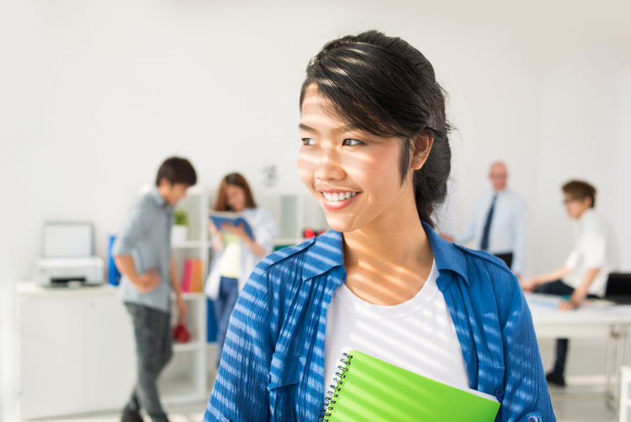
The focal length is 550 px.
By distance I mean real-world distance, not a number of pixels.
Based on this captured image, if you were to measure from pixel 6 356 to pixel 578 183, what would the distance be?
4.47m

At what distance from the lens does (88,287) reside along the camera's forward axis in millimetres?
3904

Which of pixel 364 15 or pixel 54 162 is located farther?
pixel 364 15

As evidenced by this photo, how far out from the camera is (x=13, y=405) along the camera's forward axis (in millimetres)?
3971

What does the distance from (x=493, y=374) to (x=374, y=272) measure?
0.86 feet

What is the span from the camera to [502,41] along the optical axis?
5871 mm

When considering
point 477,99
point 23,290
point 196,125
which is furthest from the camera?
point 477,99

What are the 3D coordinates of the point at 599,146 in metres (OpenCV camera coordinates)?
(3.06, -0.70, 5.96)

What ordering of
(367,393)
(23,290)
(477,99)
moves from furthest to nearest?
(477,99) → (23,290) → (367,393)

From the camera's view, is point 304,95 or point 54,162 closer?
point 304,95

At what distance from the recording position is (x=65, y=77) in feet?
13.8

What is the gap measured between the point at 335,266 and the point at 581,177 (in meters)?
5.72

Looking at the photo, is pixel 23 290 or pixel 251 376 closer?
pixel 251 376

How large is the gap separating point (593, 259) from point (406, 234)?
3.46 meters

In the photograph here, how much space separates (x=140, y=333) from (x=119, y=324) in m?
0.76

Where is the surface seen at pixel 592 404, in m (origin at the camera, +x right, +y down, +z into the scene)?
(2.12, 1.48, 4.23)

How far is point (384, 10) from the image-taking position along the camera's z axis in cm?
535

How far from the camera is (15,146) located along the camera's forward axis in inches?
161

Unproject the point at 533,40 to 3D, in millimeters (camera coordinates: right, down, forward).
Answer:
(2338, -1820, 5930)

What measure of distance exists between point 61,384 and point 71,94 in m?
2.13

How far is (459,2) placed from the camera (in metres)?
5.60

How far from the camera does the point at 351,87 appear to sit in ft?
2.80

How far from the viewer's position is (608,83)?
19.6 ft
